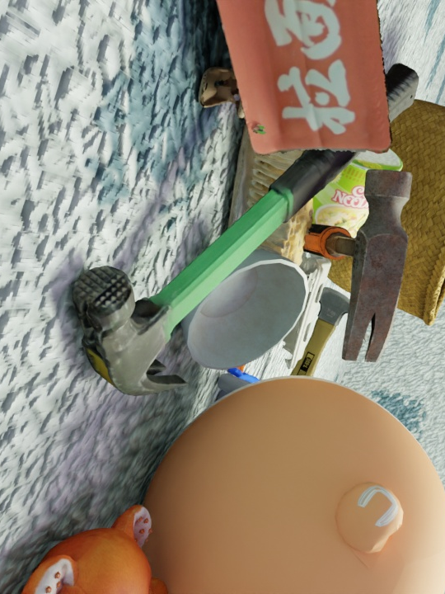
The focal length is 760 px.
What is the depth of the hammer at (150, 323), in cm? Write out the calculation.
Edge pixels: (75, 311), (418, 84)
Actual span across the view: about 26.8 cm
Span in the image = sqrt((418 - 75)^2 + (311 - 84)^2) = 411 px
Distance = focal length * actual span / span in the image = 760 * 26.8 / 411 = 49.6 cm
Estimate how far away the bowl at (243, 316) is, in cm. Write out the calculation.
Edge pixels: (196, 362), (298, 265)
Actual span across the view: about 10.8 cm
Span in the image = sqrt((298 - 196)^2 + (362 - 265)^2) = 141 px
Distance = focal length * actual span / span in the image = 760 * 10.8 / 141 = 58.2 cm
